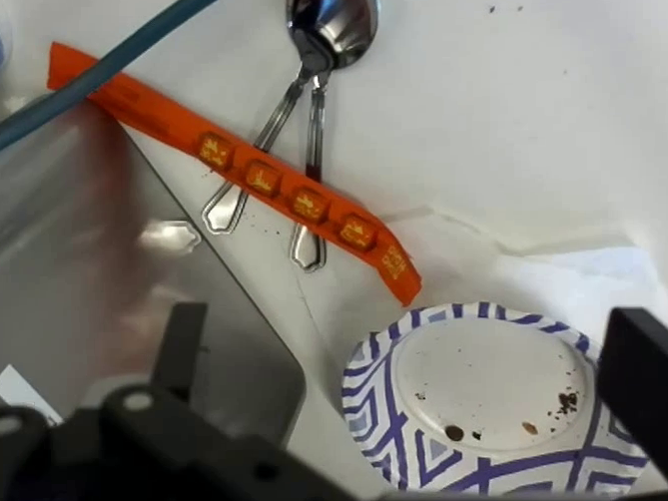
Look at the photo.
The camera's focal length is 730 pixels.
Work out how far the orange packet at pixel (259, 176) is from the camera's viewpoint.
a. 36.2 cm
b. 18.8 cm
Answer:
a
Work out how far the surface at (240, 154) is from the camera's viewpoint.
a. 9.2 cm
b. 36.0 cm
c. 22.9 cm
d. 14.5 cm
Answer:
b
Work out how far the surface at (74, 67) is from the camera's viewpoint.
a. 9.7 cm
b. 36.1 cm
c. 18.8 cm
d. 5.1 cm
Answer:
b
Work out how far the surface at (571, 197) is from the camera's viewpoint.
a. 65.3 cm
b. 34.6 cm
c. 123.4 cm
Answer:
b
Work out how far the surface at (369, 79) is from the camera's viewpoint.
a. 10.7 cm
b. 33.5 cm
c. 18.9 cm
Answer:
b
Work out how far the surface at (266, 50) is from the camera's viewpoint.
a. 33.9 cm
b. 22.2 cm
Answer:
a
